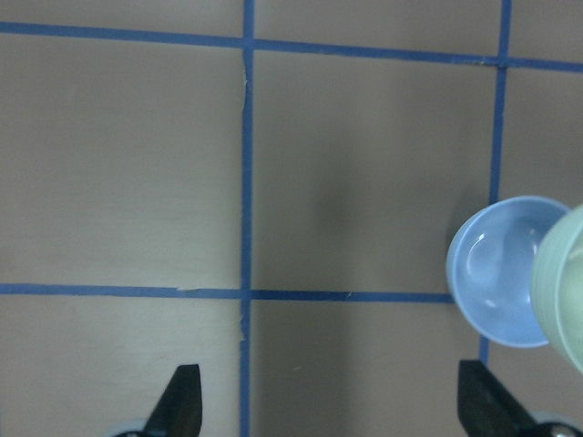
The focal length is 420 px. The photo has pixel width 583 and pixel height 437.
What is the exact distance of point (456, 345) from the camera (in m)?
0.45

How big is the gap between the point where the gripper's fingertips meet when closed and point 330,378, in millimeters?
314

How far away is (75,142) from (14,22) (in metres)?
0.13

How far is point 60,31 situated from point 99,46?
0.04 m

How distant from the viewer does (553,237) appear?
1.062 ft

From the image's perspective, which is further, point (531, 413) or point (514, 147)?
point (531, 413)

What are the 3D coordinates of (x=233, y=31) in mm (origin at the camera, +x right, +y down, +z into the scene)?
(-61, -182, 412)

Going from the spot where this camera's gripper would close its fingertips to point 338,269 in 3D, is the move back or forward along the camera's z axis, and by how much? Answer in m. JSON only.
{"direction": "forward", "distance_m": 0.279}

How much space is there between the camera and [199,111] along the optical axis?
1.376 feet

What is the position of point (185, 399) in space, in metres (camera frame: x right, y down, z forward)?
(-0.033, 0.054, 0.126)

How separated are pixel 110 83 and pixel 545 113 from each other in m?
0.44

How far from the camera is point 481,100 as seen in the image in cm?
42.3

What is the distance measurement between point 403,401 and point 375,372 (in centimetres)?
4.5

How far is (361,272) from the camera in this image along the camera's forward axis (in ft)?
1.45

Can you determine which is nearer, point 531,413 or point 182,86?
point 182,86

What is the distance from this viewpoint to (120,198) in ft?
1.40

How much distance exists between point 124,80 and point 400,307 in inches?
14.31

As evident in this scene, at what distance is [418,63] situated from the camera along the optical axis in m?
0.42

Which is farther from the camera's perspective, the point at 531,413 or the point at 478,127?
the point at 531,413

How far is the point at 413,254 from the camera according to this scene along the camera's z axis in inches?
17.32

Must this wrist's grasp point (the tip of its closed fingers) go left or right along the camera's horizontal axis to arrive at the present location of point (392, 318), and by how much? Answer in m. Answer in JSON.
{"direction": "right", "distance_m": 0.091}

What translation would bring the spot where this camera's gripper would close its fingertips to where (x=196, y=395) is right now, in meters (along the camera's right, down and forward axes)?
(-0.044, 0.000, -0.022)

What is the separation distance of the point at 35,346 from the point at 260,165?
305mm

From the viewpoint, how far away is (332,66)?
417 millimetres

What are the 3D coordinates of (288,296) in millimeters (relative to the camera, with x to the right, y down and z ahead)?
(-8, 82, 440)
